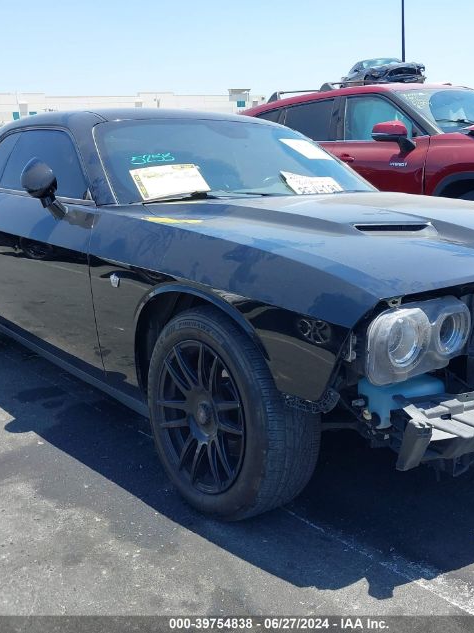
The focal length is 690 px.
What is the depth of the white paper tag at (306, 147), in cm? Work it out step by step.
Edge pixels: (279, 139), (332, 157)
Physical size ≈ 32.4 cm
Apparent size = √((332 - 279)² + (157 - 139)²) = 56 px
Depth = focal length · physical size / apparent size = 690 · 32.4 / 56 = 399.2 cm
